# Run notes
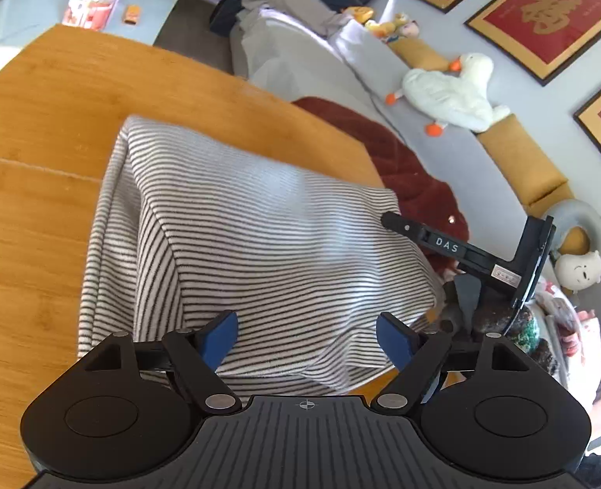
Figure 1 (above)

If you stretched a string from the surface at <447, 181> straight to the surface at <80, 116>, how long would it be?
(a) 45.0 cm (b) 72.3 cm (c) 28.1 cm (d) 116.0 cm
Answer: d
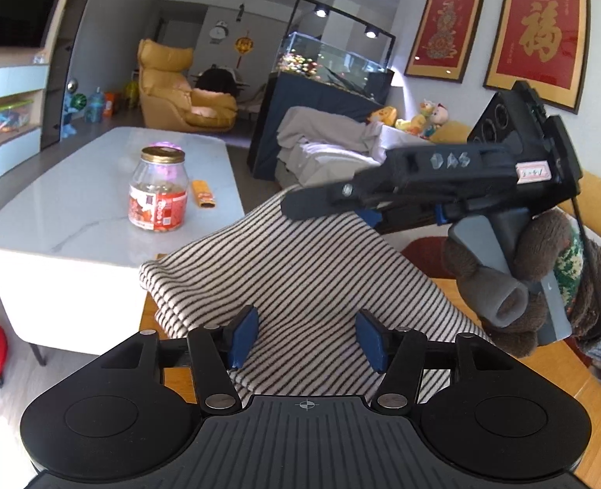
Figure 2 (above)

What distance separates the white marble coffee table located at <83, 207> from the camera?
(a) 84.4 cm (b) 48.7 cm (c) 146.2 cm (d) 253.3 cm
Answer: b
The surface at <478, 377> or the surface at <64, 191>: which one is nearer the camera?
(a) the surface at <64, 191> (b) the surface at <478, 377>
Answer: b
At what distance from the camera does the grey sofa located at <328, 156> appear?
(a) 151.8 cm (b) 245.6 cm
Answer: a
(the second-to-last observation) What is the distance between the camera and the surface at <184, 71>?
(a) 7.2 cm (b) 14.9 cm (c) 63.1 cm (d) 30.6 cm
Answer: d
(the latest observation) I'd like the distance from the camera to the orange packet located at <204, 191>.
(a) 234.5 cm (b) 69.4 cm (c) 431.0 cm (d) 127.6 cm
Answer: b
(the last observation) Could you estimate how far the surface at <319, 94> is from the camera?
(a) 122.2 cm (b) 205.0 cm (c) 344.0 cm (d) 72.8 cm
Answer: b
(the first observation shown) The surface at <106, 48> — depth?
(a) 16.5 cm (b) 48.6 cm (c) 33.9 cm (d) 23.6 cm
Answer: d
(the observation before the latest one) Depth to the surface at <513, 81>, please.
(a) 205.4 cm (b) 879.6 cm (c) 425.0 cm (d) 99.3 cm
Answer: d
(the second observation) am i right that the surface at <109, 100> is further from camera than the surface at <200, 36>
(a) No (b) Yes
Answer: a
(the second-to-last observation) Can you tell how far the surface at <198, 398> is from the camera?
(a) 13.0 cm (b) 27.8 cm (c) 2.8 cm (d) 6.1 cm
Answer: d
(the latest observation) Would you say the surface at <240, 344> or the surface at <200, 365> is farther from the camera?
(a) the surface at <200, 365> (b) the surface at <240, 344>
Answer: b
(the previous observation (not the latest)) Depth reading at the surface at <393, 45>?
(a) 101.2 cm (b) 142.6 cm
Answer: b
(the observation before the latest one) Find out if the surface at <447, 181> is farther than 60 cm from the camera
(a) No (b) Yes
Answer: b
